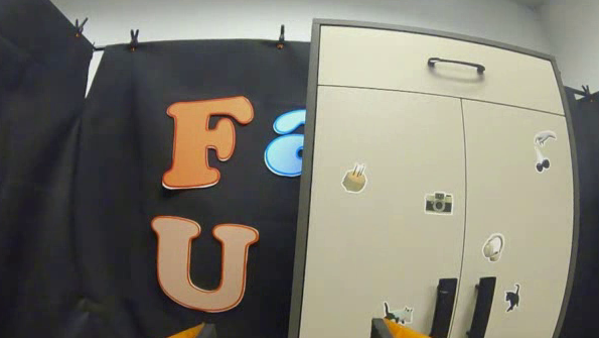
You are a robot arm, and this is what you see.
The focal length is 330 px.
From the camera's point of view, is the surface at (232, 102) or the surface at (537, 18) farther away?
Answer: The surface at (537, 18)
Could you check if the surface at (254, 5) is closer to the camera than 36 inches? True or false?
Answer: False
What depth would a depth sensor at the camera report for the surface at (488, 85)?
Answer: 20.9 inches
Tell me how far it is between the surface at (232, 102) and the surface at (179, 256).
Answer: 22.4 inches
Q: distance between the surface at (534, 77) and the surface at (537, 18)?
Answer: 98.7 inches
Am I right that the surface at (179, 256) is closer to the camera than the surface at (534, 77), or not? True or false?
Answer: False
